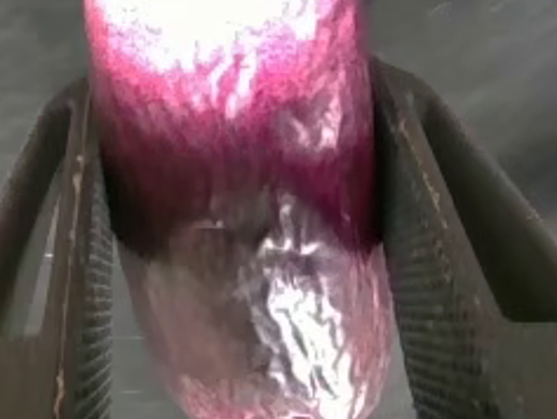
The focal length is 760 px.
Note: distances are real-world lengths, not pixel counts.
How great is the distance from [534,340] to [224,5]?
4.6 cm

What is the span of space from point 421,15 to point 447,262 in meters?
0.064

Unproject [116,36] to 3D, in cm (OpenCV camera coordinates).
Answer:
(-1.9, -2.1, 8.7)

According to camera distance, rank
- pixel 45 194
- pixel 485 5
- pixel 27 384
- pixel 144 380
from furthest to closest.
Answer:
pixel 144 380
pixel 485 5
pixel 45 194
pixel 27 384

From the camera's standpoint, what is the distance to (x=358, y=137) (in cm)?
10.1

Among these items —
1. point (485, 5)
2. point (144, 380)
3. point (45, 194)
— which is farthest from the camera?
point (144, 380)

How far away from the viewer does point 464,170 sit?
100 millimetres

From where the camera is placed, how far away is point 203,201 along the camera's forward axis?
0.318 feet

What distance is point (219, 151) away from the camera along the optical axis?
0.093 m

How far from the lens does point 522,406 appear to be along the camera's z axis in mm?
72

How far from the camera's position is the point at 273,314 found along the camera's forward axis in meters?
0.109

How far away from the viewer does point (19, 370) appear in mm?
73

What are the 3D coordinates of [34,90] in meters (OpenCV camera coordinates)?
(-0.045, -0.022, 0.134)

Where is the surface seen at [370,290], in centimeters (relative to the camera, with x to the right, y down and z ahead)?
(1.3, 1.2, 11.6)

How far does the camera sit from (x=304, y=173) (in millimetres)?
97

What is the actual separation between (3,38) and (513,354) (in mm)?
95

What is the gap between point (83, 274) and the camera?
3.30 inches

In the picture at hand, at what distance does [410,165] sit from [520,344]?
2.8 cm

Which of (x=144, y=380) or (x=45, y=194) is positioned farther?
(x=144, y=380)

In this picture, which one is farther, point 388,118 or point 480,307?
point 388,118

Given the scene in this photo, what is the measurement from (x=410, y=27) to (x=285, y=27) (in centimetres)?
5.7

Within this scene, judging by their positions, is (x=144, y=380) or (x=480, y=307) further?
(x=144, y=380)

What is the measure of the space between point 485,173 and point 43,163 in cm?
5.6
